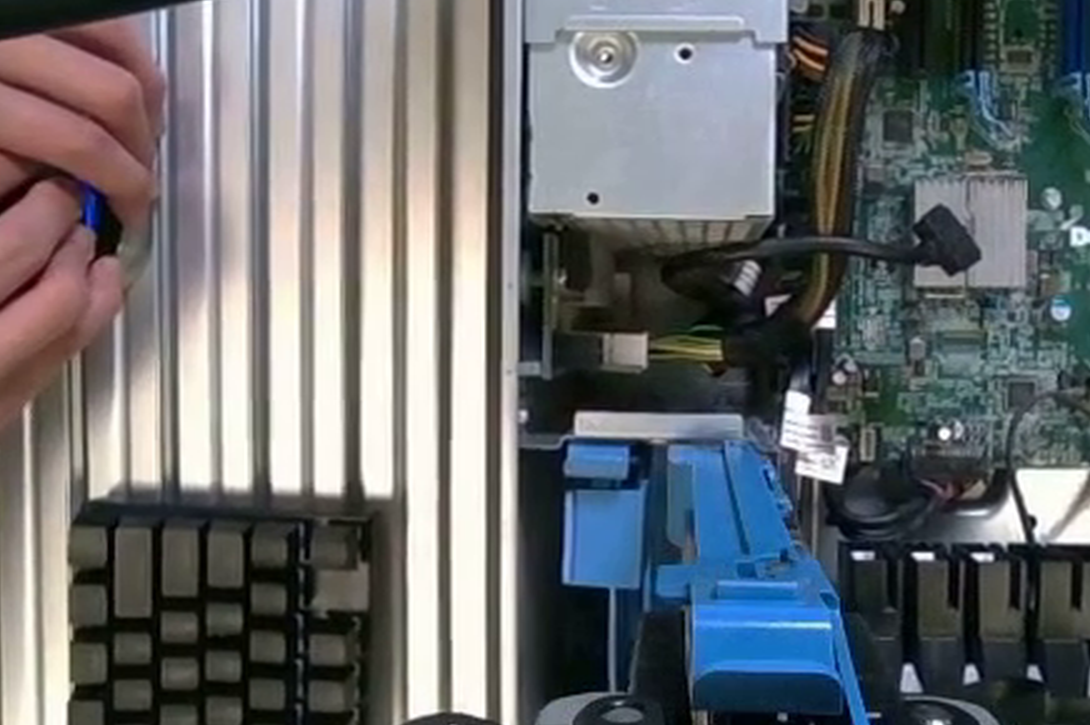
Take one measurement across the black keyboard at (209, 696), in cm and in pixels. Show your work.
True span ≈ 12.1 cm
Endpoints: (71, 696), (363, 696)
Span in pixels = 363 - 71 = 292 px
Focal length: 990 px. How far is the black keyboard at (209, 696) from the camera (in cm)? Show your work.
Distance from the camera = focal length · true span / span in pixels = 990 · 12.1 / 292 = 41.0 cm
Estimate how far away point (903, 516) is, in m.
0.390
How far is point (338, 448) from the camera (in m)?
0.428
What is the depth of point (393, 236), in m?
0.421
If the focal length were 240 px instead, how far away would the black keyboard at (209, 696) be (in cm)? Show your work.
Distance from the camera = focal length · true span / span in pixels = 240 · 12.1 / 292 = 9.9 cm
